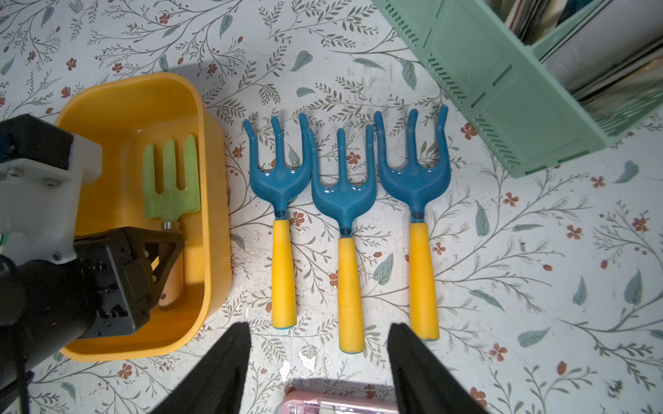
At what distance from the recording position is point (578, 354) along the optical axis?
0.725 feet

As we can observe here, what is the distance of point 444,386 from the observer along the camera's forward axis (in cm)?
6.2

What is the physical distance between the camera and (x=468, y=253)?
0.803 ft

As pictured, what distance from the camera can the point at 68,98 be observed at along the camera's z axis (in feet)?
1.083

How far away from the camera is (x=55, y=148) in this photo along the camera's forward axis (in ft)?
0.553

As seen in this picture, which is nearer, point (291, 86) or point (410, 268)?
point (410, 268)

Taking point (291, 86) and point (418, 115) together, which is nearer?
point (418, 115)

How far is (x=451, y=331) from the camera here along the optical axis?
0.236 meters

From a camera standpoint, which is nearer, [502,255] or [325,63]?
[502,255]

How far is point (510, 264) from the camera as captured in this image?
238 millimetres

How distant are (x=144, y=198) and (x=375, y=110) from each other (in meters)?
0.298

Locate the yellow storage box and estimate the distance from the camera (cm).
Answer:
[204,143], 22.3 cm

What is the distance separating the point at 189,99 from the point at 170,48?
5.08 inches

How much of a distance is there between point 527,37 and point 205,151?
309 millimetres

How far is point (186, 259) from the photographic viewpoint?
27.6cm

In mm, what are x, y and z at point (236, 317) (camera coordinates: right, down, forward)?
(-96, 120, 262)

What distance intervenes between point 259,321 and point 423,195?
219mm

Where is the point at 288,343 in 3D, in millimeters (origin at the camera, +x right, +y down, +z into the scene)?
(-37, 142, 252)
